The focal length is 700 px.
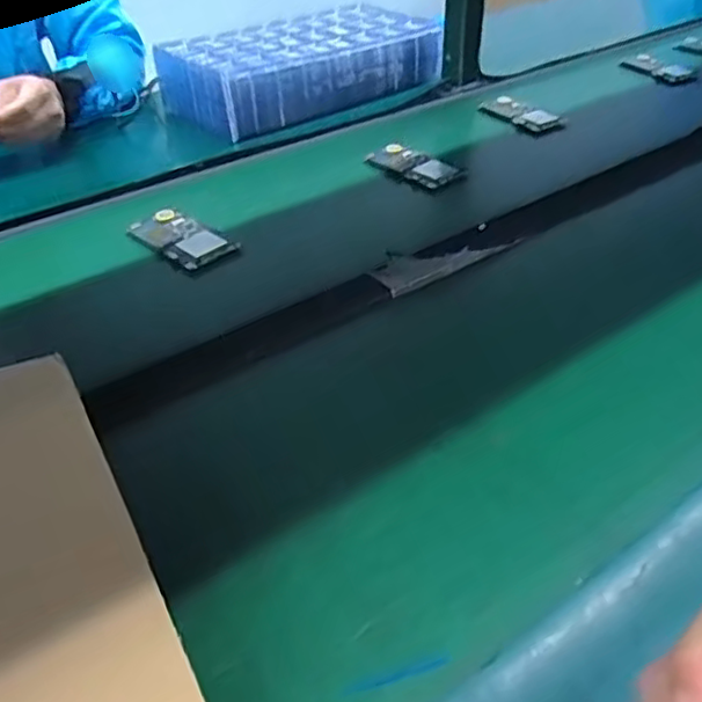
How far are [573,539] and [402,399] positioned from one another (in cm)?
20.7

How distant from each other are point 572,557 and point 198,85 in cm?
76.4

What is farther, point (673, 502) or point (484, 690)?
point (673, 502)

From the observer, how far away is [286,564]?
43.6cm

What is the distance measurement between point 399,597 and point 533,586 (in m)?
0.08

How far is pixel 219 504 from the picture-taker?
47.3cm

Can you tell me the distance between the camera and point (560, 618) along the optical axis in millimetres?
390

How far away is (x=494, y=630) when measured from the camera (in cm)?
38.9

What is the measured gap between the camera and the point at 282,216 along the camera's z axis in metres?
0.78

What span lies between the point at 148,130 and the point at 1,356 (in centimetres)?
53.2

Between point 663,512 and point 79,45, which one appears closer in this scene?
point 663,512

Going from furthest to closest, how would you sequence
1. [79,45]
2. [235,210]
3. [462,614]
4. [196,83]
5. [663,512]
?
[79,45], [196,83], [235,210], [663,512], [462,614]

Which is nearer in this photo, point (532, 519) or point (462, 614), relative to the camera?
point (462, 614)

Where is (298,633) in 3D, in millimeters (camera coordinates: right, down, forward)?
(-30, 160, 399)

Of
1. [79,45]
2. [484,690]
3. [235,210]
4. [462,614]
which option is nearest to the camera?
[484,690]

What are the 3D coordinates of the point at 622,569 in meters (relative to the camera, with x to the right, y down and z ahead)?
(0.159, 0.128, 0.410)

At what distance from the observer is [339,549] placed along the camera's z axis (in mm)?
443

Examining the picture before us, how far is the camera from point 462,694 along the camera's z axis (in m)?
0.36

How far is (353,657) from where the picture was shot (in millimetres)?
387

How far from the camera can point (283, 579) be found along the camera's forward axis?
0.43m

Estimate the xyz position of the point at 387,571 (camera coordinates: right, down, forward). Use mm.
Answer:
(22, 134, 428)

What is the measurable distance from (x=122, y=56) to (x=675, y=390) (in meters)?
0.91

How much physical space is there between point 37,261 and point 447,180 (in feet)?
1.50
